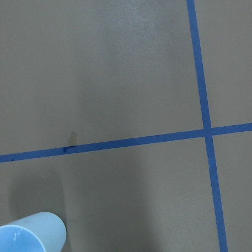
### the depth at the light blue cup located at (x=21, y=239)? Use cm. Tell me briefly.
The distance between the lens and the light blue cup located at (x=21, y=239) is 33.1 centimetres.

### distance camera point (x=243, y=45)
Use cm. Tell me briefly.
The range from the camera to point (x=243, y=45) is 32.2 centimetres.

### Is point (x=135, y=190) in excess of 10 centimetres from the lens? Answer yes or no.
Yes.

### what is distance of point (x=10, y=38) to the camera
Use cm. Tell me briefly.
The estimated depth of point (x=10, y=38) from the camera is 36.0 centimetres.

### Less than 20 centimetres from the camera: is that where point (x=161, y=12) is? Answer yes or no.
No.

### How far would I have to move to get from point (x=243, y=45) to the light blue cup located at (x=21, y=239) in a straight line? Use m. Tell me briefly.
The distance from point (x=243, y=45) to the light blue cup located at (x=21, y=239) is 0.379 metres.

